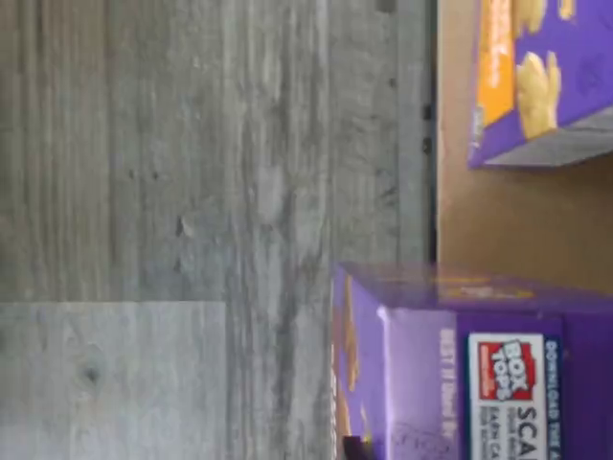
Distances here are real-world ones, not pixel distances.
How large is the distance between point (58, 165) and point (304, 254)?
182mm

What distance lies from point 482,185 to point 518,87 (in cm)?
9.6

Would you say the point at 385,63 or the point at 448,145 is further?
the point at 385,63

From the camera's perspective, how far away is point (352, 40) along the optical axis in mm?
401

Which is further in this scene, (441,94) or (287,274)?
(287,274)

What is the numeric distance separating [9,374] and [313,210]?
9.56 inches

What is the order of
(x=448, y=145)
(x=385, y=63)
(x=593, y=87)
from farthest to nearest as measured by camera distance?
1. (x=385, y=63)
2. (x=448, y=145)
3. (x=593, y=87)

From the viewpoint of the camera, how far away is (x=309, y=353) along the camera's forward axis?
0.406m

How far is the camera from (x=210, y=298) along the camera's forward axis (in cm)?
40.5

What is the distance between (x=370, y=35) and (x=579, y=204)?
0.588 ft

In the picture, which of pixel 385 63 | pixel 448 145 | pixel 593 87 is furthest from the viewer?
pixel 385 63

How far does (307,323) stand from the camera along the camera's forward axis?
1.329 ft

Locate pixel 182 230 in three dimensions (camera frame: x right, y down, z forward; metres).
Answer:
(-0.093, -0.007, 0.405)

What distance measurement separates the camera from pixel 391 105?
1.318ft

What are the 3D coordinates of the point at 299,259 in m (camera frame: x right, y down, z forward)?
(-0.011, 0.013, 0.404)

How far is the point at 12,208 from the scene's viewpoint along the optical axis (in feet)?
1.333

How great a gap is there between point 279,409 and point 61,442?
0.507 feet

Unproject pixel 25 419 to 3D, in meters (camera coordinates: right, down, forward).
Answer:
(-0.204, 0.125, 0.409)

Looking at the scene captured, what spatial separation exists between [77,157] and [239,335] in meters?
0.168

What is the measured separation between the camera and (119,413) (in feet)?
1.338

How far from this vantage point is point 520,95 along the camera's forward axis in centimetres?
24.2

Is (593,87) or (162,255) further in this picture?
(162,255)

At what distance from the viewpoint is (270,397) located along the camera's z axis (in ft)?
1.333
